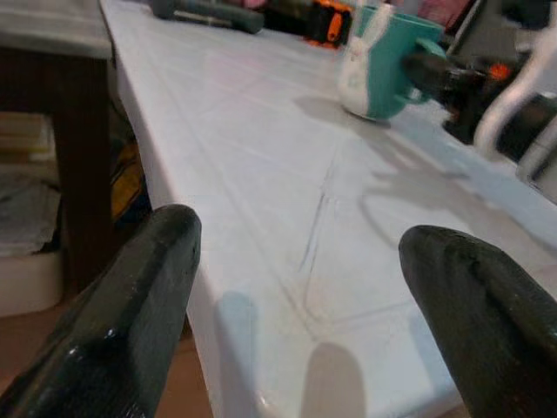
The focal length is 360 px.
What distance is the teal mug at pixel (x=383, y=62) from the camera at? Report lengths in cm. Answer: 31.7 cm
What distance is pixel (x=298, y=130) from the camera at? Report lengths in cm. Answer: 30.4 cm
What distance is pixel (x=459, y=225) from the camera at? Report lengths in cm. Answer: 23.6 cm
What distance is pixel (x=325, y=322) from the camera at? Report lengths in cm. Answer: 14.2 cm
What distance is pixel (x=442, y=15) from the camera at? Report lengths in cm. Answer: 94.7 cm
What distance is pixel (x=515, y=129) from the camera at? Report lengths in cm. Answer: 23.4 cm
